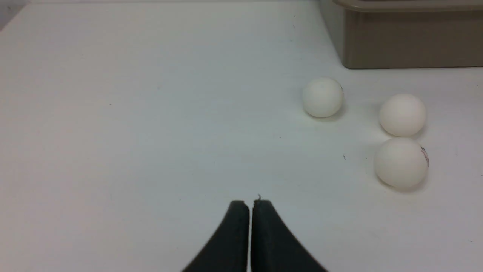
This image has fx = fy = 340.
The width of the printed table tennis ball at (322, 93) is 39 millimetres.
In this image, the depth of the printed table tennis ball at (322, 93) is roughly 325 millimetres.
